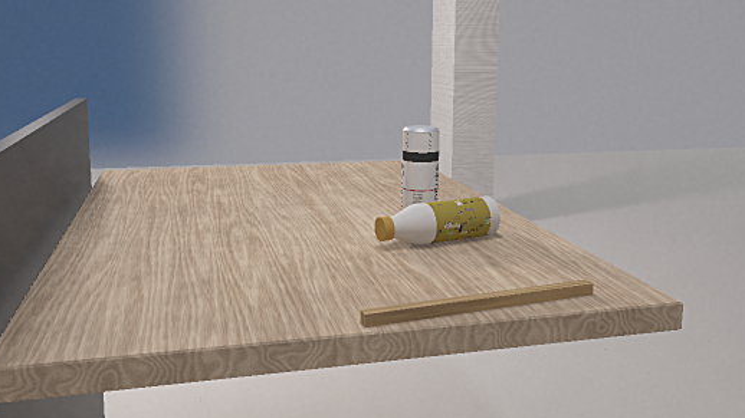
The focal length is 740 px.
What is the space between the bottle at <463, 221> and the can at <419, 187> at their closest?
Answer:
7 cm
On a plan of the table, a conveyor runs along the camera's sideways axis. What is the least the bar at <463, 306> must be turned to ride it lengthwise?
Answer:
20 deg
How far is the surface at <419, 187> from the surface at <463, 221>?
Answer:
13 cm
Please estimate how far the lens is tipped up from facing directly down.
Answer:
77 deg
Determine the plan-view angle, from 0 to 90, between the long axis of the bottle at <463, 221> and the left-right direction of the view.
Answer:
27 deg
